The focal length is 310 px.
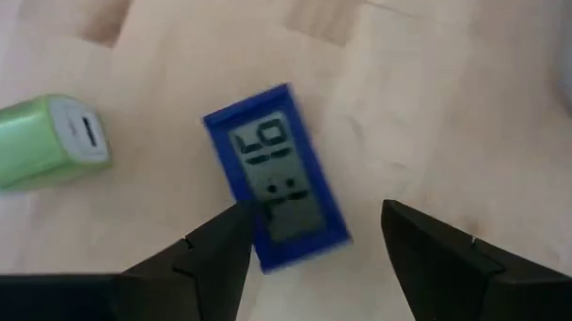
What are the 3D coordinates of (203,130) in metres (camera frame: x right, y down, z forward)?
(-0.034, -0.012, 0.126)

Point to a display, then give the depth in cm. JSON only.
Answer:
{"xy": [278, 177], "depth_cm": 11.1}

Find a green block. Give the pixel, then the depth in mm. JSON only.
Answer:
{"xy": [46, 139], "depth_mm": 105}

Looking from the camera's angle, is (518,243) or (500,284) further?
(518,243)

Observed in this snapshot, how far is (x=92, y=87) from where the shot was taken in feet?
0.424

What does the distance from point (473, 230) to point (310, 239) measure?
6.5cm

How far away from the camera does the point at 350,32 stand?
122 millimetres

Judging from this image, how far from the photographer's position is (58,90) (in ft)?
0.428

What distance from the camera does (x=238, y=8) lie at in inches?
4.92

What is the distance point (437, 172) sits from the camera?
4.70 inches

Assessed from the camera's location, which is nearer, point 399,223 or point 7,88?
point 399,223

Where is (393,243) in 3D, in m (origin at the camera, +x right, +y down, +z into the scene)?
(0.034, 0.026, 0.095)

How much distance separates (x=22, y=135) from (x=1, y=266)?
7.2 cm

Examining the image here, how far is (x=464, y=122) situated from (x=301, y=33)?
0.243ft

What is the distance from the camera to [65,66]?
130 millimetres

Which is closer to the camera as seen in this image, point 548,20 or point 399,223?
point 399,223

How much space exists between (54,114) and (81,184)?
1.41 inches

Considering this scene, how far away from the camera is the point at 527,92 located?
0.117 m

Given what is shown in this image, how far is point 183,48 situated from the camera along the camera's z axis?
0.127 metres
